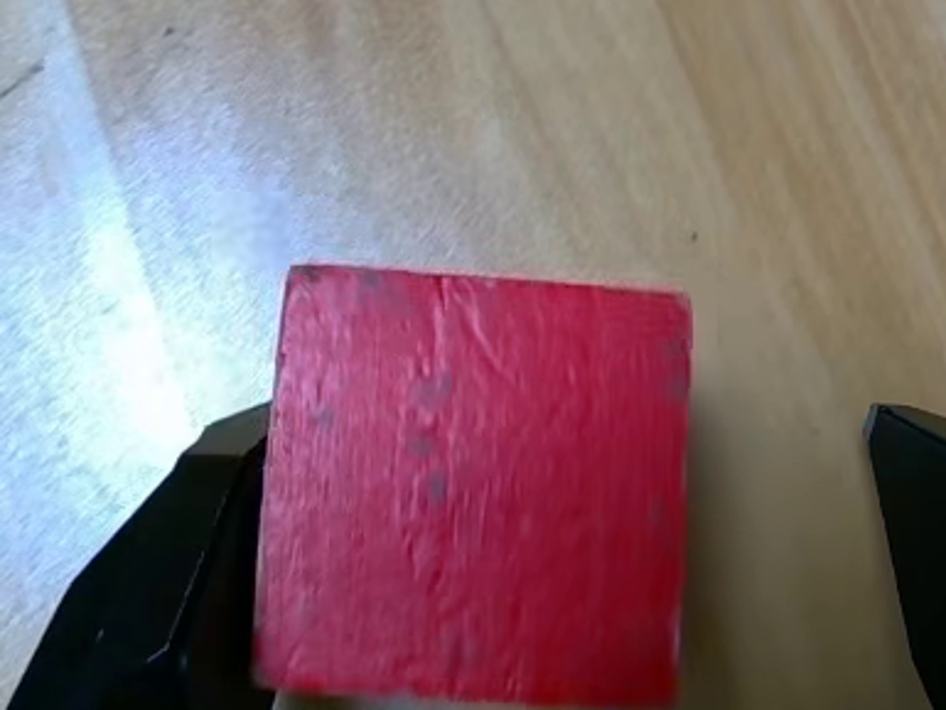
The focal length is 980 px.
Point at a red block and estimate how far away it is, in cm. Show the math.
Location: (473, 536)
Edges: (462, 699), (489, 277)
Size in pixels = sqrt((489 - 462)**2 + (699 - 277)**2) = 423 px
True size ~ 3.9 cm
Distance = focal length * true size / size in pixels = 980 * 3.9 / 423 = 9.0 cm
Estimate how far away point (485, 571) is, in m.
0.091
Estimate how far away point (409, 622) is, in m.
0.090
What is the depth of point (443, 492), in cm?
9.1
